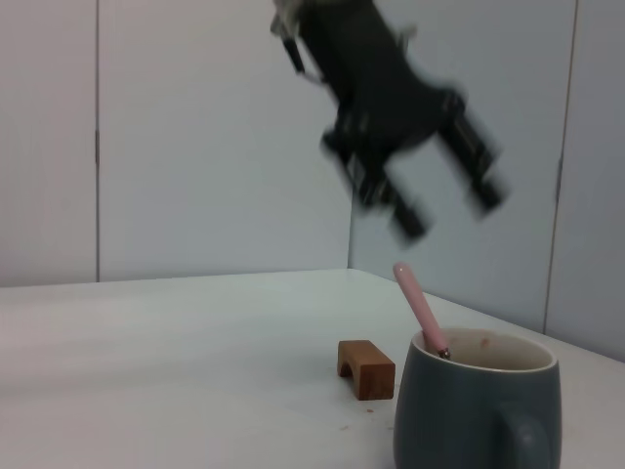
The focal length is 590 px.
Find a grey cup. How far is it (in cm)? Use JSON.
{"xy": [478, 408], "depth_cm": 29.0}
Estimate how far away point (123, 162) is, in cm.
82.9
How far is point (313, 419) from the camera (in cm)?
42.8
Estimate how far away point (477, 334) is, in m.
0.360
